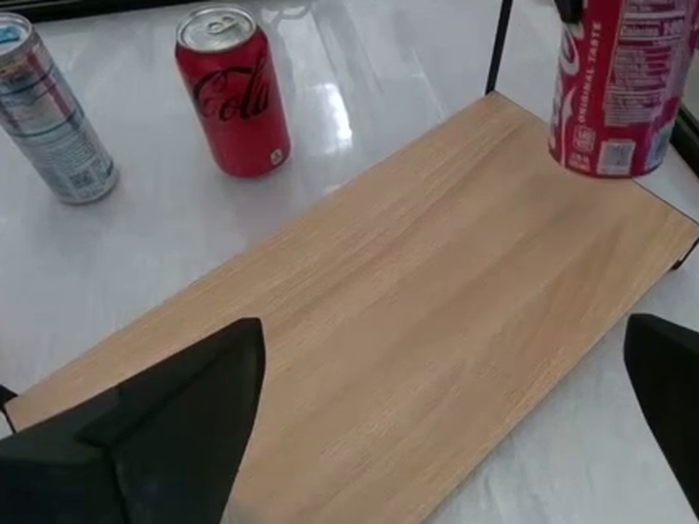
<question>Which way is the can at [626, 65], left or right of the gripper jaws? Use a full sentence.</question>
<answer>To bring the tool in line with the can at [626, 65], nudge it right.</answer>
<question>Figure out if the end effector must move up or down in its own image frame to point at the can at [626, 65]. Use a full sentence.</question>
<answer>For the jaws to point directly at the can at [626, 65], the camera frame direction is up.</answer>
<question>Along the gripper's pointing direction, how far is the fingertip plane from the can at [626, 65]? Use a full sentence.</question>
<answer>The along-axis distance from the fingertips to the can at [626, 65] works out to 18.5 centimetres.</answer>
